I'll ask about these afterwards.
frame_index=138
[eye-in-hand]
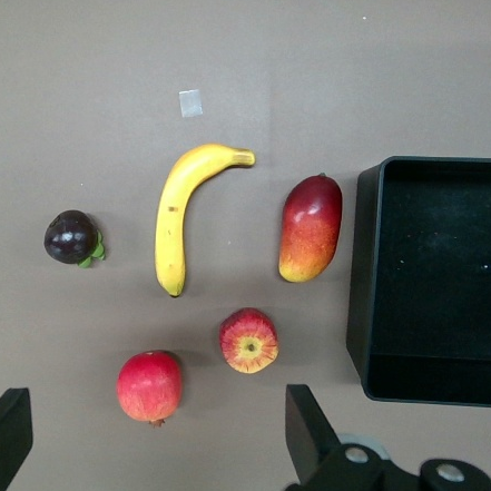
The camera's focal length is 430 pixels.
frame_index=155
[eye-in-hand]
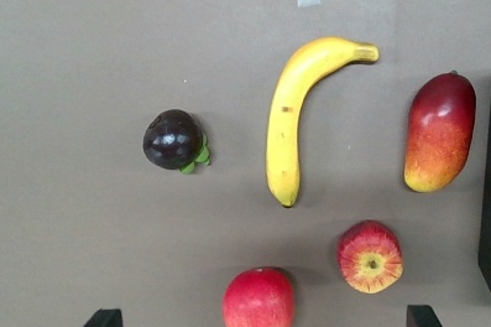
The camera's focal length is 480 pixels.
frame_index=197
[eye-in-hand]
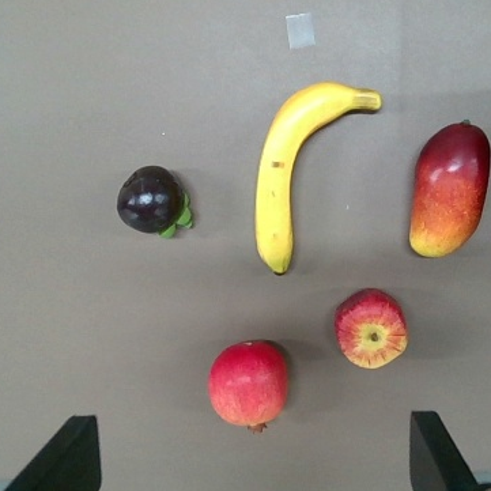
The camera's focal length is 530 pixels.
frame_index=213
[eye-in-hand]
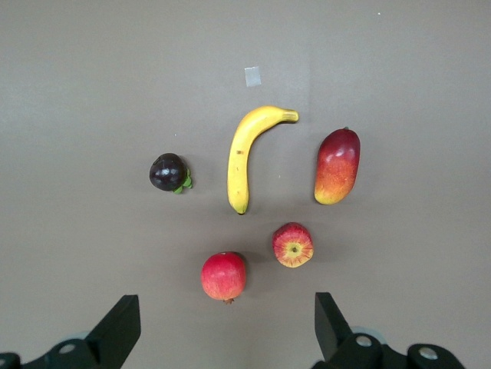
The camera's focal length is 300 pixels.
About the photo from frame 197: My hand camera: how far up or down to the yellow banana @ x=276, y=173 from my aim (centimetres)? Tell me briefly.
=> I'd say 8.2 centimetres up.
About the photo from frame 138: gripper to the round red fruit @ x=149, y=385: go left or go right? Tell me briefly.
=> From what I can see, left.
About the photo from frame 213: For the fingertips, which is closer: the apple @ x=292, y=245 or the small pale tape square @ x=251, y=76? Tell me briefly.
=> The apple is nearest.
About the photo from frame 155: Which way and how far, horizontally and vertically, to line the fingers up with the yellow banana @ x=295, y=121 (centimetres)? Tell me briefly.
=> About 0.6 centimetres right and 5.0 centimetres up.
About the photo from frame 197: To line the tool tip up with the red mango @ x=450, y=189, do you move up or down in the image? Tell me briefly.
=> Move the hand up.
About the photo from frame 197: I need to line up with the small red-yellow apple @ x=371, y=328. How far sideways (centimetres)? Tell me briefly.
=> 8.1 centimetres right, approximately.
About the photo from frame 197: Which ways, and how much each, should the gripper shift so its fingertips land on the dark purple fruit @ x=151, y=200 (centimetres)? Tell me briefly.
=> Approximately 11.4 centimetres left, 5.8 centimetres up and 30.9 centimetres forward.
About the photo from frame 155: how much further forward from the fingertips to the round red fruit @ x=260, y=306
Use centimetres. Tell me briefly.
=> About 30.3 centimetres along the axis.
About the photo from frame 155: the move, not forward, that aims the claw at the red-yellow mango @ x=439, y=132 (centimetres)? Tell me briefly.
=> 14.3 centimetres right and 4.1 centimetres up, roughly.
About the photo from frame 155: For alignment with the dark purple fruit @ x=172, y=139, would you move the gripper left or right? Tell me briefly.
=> For the dark purple fruit @ x=172, y=139, it's left.
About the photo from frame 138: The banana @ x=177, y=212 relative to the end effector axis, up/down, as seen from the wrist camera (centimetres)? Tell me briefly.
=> Approximately 5.7 centimetres up.
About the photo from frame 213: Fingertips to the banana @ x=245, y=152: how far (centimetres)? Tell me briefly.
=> Around 32.7 centimetres, I'd say.
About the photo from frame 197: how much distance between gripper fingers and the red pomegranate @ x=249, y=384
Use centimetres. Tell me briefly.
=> Approximately 32.4 centimetres.
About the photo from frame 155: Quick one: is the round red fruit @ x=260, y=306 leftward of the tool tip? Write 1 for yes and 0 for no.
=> 1
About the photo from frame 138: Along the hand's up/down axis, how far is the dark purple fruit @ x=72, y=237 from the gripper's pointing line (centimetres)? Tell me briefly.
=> 3.0 centimetres up relative to the gripper axis.
